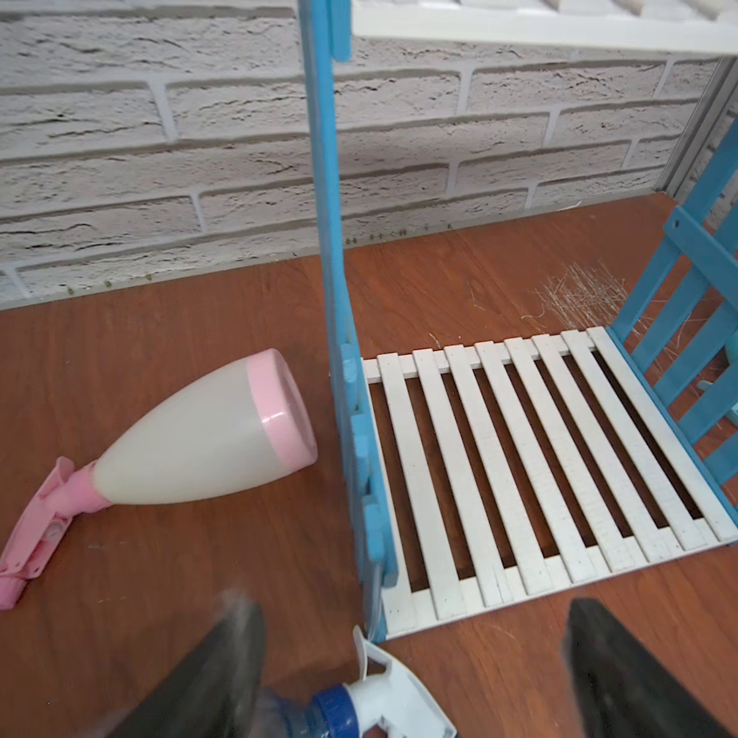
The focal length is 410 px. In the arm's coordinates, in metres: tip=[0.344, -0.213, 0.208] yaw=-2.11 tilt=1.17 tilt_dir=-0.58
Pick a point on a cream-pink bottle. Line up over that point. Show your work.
Cream-pink bottle: pixel (226, 436)
Spot straight below the gripper: (389, 698)
Error right in the image ≈ -0.111 m
Error up in the image ≈ 0.119 m
Image right, in the arm's axes = (cos(yaw), sin(yaw)) = (cos(-2.11), sin(-2.11)) = (-0.513, -0.858)
Image up, in the arm's axes = (-sin(yaw), cos(yaw)) = (0.858, -0.513)
Move = error right · image right + error up · image up = -0.111 · (-0.513, -0.858) + 0.119 · (0.858, -0.513) = (0.159, 0.034) m
Target = tip + move = (0.344, -0.213) + (0.159, 0.034) = (0.503, -0.179) m
Distance to move = √(0.159² + 0.034²) = 0.163 m
Lined up before the move (within 0.02 m)? 0.163 ≥ 0.02, so no
